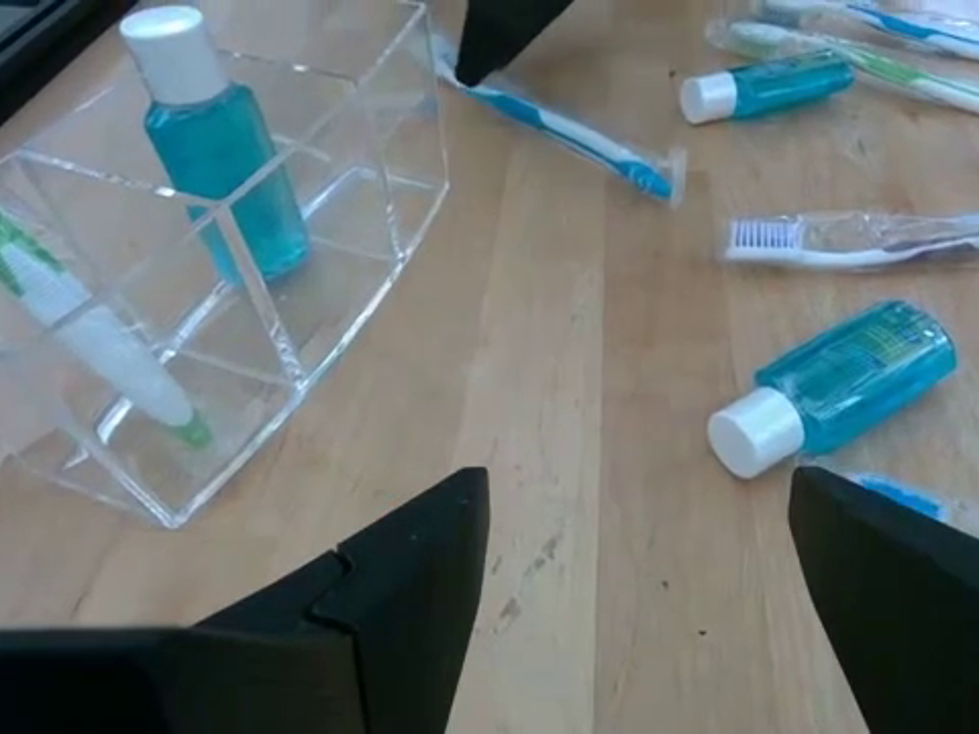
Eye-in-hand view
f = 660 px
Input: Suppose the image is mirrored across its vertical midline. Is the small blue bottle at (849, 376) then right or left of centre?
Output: left
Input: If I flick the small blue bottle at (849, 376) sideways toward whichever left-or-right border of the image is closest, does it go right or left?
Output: right
